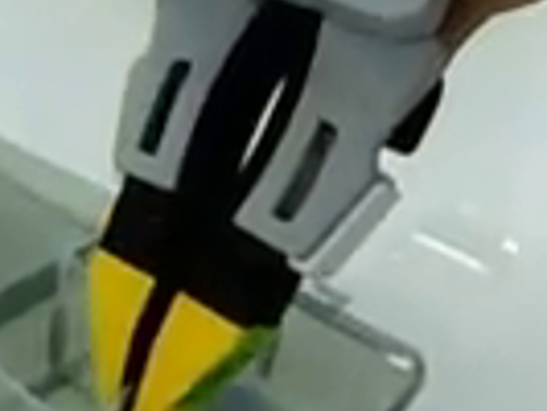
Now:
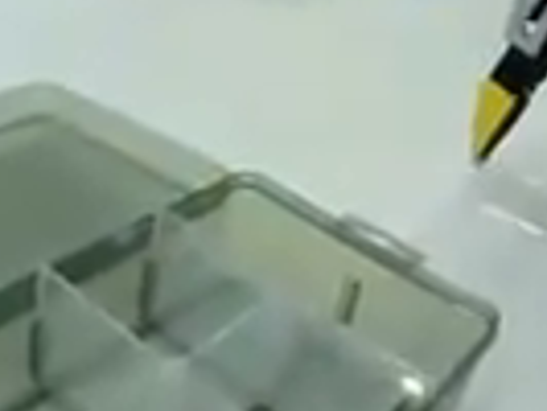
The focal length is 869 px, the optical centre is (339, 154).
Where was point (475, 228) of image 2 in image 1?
[402, 264]
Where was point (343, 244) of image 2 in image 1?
hidden
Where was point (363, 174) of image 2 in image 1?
hidden
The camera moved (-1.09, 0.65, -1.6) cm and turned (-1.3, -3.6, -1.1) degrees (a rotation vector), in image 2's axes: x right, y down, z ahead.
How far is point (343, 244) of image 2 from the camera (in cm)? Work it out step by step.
In image 1: hidden, so can't triangulate
Estimated depth ≈ 31.9 cm
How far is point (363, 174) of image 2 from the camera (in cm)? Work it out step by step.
In image 1: hidden, so can't triangulate
Estimated depth ≈ 45.4 cm
